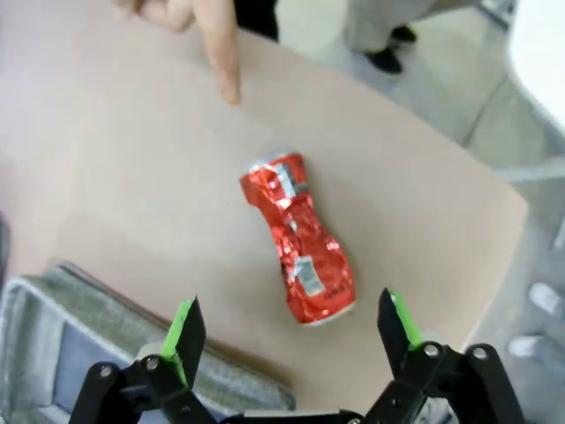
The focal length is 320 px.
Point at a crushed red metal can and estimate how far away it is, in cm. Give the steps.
Location: (299, 250)
Opposite edges: (269, 161), (331, 317)
Span in the image = √((331 - 269)² + (317 - 161)²) = 168 px
Physical span ≈ 11.7 cm
Depth = focal length × physical span / span in the image = 320 × 11.7 / 168 = 22.3 cm
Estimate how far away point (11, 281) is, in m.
0.201
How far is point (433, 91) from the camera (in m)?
1.030
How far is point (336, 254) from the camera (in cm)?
22.4
